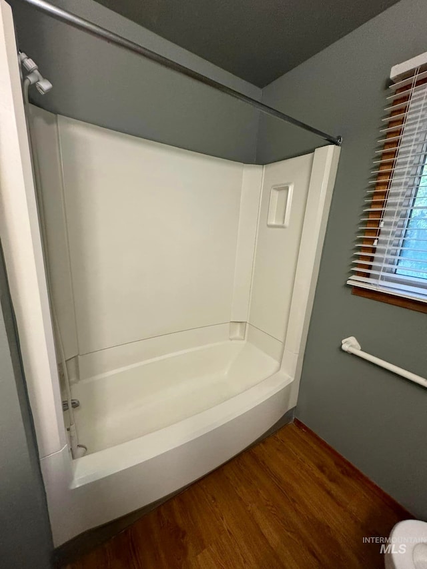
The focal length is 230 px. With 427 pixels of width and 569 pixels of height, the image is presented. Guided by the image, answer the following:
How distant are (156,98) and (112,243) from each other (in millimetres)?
918

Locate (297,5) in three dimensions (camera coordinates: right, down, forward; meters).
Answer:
(0.41, -1.36, 1.12)

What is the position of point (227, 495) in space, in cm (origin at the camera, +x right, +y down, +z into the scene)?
(8, 113, 123)

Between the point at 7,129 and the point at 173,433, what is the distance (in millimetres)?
1222

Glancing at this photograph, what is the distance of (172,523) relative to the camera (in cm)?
110

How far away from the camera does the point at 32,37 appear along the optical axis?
1.04 m

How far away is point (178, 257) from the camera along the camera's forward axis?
1656 millimetres

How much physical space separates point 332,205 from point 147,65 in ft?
4.42

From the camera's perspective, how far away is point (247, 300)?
1.97 m

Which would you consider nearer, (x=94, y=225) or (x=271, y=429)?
(x=94, y=225)

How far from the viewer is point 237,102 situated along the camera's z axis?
170 cm

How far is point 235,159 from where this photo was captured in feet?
6.00

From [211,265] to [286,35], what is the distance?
1.43 meters

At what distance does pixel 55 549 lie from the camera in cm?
90

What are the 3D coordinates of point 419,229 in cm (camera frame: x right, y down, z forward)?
(93, -25, 104)

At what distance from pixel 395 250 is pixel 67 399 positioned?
1949mm

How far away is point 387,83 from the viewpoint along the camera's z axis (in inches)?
43.9

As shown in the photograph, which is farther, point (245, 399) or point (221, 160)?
point (221, 160)

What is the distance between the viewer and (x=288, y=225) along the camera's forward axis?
5.25 feet

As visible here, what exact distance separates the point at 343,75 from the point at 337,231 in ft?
2.79

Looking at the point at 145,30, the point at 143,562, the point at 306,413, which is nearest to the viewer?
the point at 143,562

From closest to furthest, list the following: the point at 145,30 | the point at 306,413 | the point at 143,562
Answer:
the point at 143,562
the point at 145,30
the point at 306,413

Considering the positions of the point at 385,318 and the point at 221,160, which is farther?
the point at 221,160
